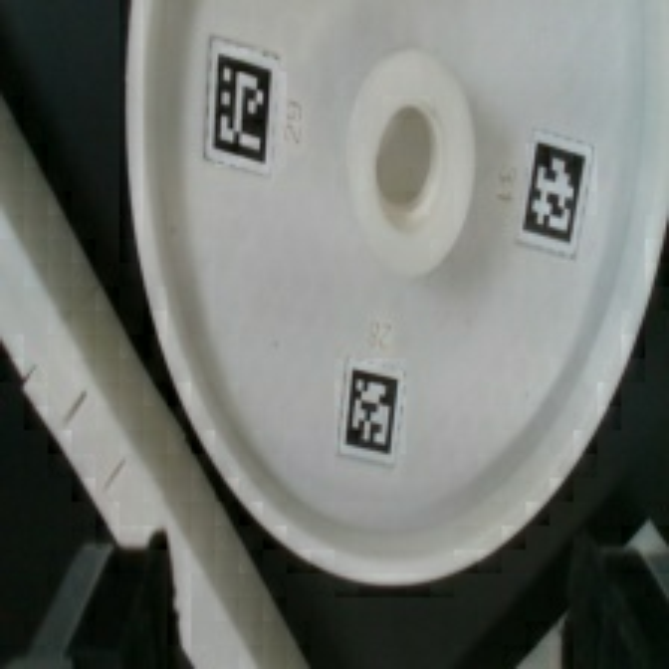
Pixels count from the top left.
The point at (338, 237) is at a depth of 188 millimetres.
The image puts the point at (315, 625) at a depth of 224 millimetres.
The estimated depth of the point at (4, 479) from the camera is 209 millimetres.
